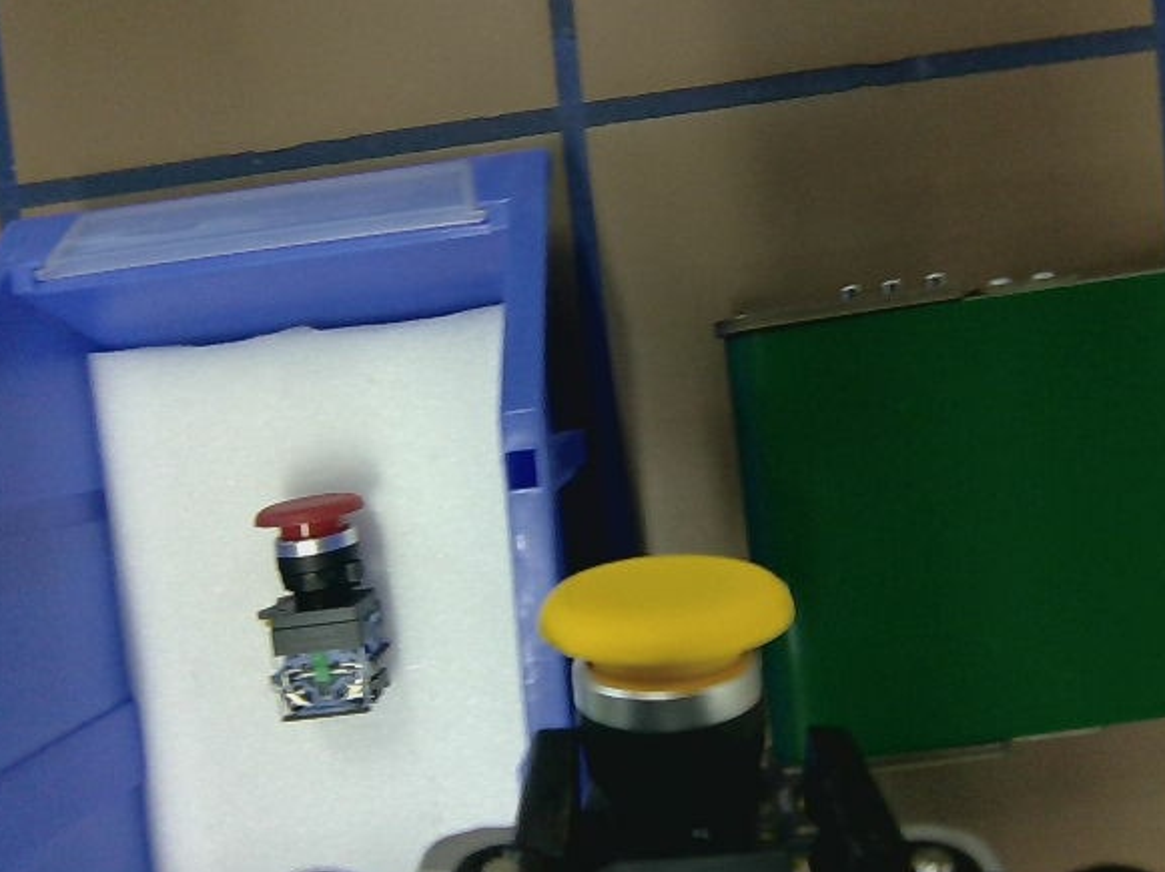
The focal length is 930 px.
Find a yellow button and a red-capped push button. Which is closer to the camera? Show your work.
Yellow button: at (674, 616), depth ≈ 14.0 cm
Red-capped push button: at (313, 516), depth ≈ 32.5 cm
Comparison: 14.0 < 32.5
Closer: yellow button
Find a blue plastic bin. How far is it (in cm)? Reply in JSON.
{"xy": [438, 239], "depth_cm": 31.7}
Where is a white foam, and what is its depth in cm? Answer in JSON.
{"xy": [379, 413], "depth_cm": 35.8}
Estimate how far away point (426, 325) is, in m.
0.355
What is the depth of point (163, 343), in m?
0.362
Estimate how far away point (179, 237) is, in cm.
32.8
